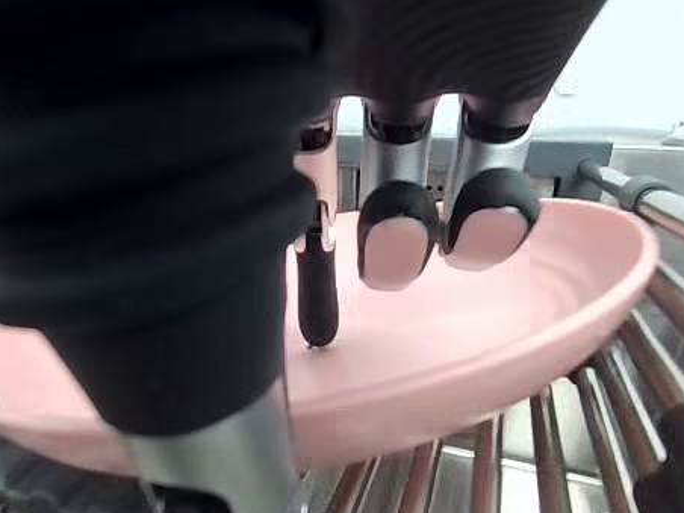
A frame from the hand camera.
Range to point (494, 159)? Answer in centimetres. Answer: 11 cm
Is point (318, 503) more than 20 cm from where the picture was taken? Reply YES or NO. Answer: NO
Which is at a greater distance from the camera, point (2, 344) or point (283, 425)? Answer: point (2, 344)
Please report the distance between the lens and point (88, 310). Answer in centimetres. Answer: 4 cm
